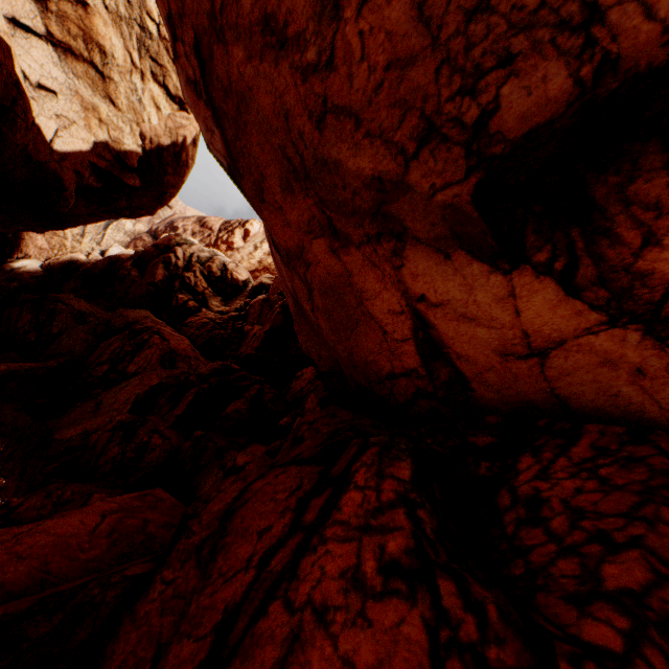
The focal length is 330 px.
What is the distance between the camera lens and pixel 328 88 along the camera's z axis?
5184 mm

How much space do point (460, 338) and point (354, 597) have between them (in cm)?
486

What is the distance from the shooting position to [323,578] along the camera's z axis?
3707 mm

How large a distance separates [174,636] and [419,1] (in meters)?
9.14

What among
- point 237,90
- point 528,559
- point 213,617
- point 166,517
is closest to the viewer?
point 528,559

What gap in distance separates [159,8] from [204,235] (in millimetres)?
37581

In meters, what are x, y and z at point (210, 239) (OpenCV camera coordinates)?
(-15.37, -11.74, 41.50)

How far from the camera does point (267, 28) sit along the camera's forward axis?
206 inches

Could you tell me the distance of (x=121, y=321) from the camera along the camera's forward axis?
28.1 m

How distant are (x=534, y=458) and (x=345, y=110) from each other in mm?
6010

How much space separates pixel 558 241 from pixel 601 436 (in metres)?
2.79

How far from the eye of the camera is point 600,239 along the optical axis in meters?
4.48

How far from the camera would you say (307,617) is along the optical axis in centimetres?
344

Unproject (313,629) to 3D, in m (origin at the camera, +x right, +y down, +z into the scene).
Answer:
(-0.21, 2.92, 3.31)

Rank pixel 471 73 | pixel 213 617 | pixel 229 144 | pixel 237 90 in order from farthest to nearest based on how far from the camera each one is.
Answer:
pixel 229 144 > pixel 237 90 > pixel 213 617 > pixel 471 73

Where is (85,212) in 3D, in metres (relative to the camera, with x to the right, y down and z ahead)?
(-15.73, -7.69, 21.11)

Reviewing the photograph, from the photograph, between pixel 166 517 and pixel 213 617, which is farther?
pixel 166 517

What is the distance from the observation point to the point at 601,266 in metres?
4.61

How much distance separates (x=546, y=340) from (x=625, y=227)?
2.00m

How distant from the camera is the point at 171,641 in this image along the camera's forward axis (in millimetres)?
4707

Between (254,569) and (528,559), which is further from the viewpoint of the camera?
(254,569)

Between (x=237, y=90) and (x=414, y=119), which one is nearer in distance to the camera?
(x=414, y=119)

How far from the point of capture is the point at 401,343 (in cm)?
795
